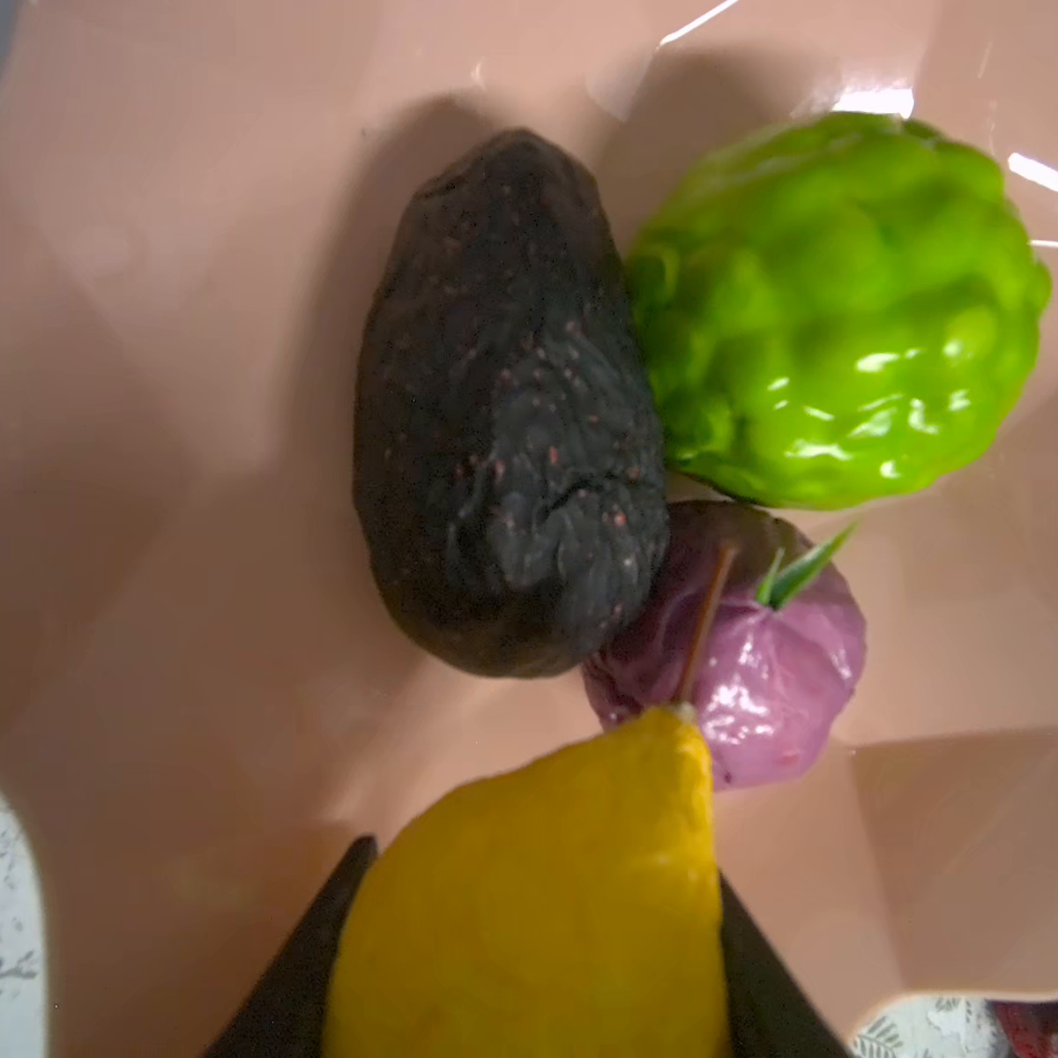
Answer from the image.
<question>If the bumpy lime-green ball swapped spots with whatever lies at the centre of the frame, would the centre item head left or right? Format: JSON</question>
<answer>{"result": "right"}</answer>
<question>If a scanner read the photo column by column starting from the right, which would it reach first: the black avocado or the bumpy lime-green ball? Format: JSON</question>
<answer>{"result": "the bumpy lime-green ball"}</answer>
